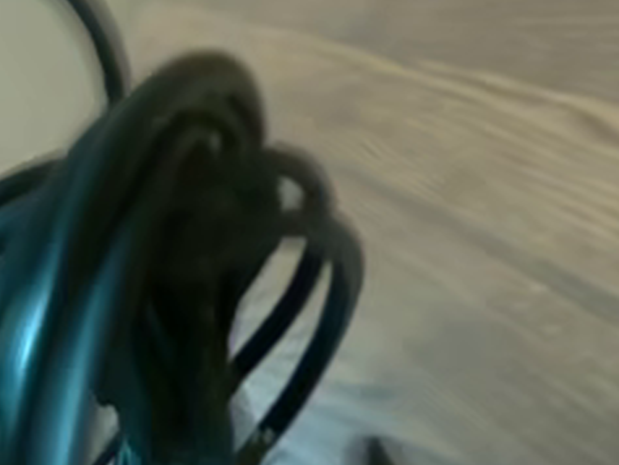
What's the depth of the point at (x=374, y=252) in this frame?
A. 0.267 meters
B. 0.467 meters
B. 0.467 meters
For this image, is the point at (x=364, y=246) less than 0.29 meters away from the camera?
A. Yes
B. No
B. No
